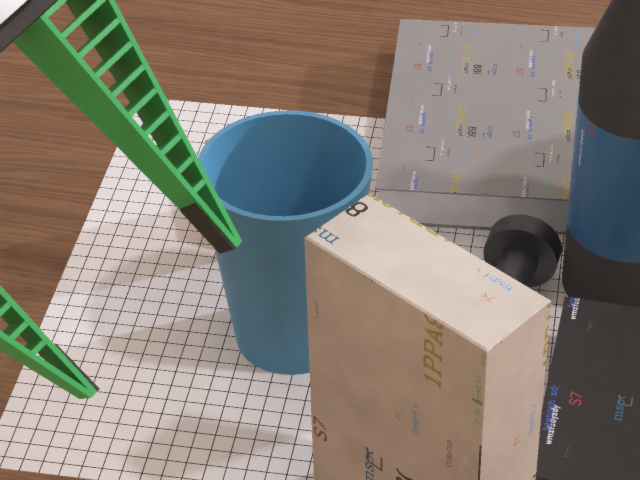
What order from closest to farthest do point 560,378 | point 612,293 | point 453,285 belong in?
point 453,285
point 560,378
point 612,293

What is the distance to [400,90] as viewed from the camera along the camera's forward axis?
98.0 centimetres

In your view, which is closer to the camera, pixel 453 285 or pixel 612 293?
pixel 453 285

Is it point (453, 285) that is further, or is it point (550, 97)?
point (550, 97)

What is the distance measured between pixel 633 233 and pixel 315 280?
20.4 cm

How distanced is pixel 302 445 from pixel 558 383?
0.401ft

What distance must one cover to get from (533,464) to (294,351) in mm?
161

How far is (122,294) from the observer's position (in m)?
0.893

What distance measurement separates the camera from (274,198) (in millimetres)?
850

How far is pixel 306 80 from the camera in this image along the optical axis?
1031mm

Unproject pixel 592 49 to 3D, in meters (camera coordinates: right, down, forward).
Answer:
(0.124, -0.087, 0.793)

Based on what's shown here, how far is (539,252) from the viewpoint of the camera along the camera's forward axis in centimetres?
87.1

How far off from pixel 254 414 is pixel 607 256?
0.188 m

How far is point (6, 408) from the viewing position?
834 millimetres

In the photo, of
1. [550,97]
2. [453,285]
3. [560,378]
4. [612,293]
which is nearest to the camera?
[453,285]

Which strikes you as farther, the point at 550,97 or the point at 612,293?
the point at 550,97

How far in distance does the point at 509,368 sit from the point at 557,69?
0.372m

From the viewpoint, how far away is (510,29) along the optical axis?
3.355ft

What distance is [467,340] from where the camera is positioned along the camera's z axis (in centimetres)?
64.0

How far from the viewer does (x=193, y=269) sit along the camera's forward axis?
90.6 centimetres

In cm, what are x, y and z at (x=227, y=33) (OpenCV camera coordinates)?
(-5.7, -12.7, 107.0)

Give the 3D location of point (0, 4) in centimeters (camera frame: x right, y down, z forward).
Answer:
(-9.1, -6.7, 49.3)

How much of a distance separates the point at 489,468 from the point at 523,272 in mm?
194
